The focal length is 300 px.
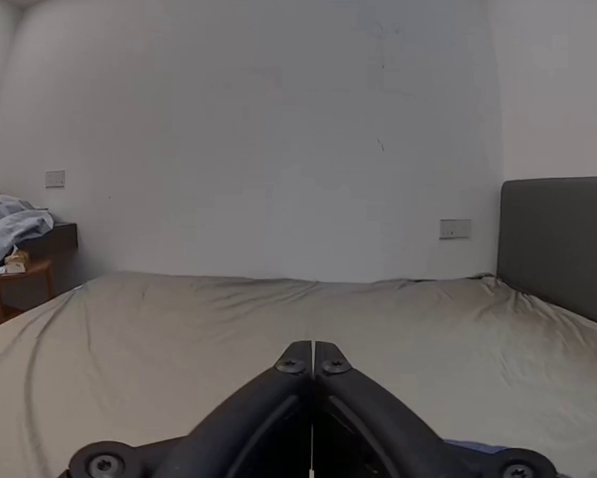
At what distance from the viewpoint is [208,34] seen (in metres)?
1.25

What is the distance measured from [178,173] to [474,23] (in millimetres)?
1766

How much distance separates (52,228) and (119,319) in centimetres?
75.8

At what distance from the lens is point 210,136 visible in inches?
52.18

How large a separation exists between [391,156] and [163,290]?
3.852 ft

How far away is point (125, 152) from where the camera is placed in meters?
1.35

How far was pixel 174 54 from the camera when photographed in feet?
4.17

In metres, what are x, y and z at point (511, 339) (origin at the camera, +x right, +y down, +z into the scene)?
(0.631, 0.319, 0.734)

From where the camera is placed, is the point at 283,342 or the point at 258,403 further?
the point at 283,342

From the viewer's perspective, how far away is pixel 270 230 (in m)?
1.38

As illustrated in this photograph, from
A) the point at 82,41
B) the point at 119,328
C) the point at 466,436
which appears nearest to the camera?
the point at 466,436

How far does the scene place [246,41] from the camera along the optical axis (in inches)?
49.27

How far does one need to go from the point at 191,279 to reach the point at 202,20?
1.31 metres

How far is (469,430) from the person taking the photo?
43.2 centimetres

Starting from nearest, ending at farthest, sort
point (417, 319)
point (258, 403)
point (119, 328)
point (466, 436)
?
point (258, 403) → point (466, 436) → point (119, 328) → point (417, 319)

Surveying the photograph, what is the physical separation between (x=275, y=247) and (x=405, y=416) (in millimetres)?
1328

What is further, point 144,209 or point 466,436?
point 144,209

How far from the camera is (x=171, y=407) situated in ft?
1.71

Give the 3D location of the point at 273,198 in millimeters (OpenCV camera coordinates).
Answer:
(-116, -183, 1357)

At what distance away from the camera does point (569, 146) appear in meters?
0.82

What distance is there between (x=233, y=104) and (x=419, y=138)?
89.5 cm

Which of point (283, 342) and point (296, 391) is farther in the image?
point (283, 342)

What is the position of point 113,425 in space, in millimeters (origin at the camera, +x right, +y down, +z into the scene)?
(-349, 356, 435)
